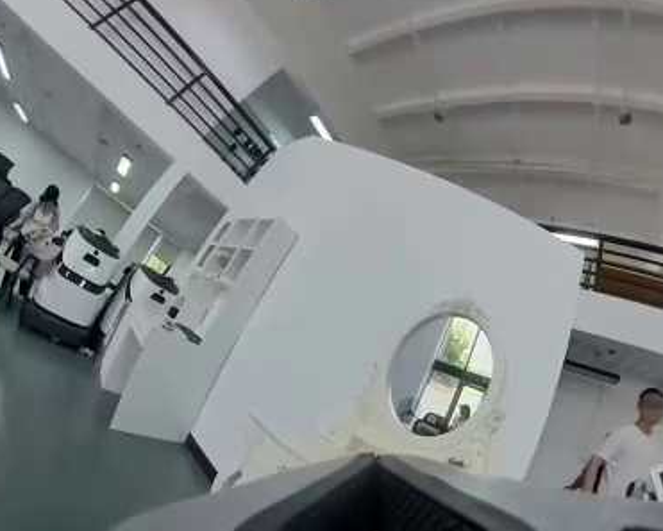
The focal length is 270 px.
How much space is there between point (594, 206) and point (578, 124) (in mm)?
1823

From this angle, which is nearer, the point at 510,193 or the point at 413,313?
the point at 413,313

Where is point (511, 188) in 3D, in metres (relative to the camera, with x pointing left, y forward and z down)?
(-3.824, 5.158, -1.855)

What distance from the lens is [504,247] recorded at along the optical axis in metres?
1.237

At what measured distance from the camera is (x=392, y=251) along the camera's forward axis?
1624 mm

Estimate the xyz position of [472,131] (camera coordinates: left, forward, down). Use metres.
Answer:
(-2.697, 4.893, -2.823)

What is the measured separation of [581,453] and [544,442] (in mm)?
494

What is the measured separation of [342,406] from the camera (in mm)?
1181

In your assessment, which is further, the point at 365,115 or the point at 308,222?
the point at 365,115

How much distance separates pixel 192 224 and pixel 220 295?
2.848 metres

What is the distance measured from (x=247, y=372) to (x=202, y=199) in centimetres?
318.3

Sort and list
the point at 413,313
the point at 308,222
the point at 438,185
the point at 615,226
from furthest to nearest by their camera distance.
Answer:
1. the point at 615,226
2. the point at 308,222
3. the point at 438,185
4. the point at 413,313

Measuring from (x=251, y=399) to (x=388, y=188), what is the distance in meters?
1.788

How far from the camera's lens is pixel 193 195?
13.283ft

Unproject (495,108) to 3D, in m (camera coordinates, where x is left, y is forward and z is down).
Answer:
(-2.848, 4.255, -3.056)

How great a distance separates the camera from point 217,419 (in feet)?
5.380

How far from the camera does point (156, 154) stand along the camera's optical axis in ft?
10.771

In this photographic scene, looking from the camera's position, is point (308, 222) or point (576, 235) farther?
point (576, 235)

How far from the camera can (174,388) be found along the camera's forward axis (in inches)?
65.66

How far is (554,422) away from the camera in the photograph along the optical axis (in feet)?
7.227

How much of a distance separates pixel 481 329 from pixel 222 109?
4.376 metres

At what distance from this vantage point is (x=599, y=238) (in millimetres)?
2457

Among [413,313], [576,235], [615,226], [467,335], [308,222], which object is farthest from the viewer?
[615,226]
